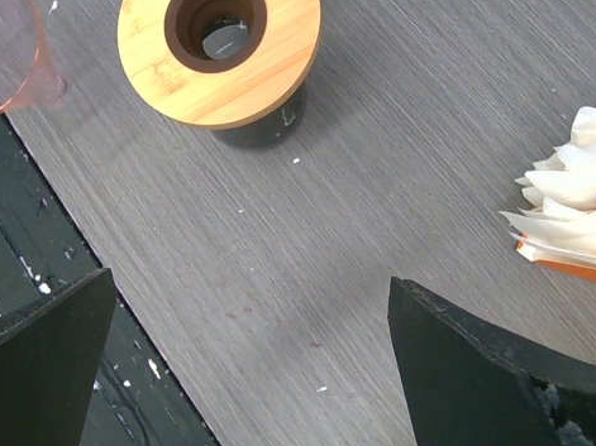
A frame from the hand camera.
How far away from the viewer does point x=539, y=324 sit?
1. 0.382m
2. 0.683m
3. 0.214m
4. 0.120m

1

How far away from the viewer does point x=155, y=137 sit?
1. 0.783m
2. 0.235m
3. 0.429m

3

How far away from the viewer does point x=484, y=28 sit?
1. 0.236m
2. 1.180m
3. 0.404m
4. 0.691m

3

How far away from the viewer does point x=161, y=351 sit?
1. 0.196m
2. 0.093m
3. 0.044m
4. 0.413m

4

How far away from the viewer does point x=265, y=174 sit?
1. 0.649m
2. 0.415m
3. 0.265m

2

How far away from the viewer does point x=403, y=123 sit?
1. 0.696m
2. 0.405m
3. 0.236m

2

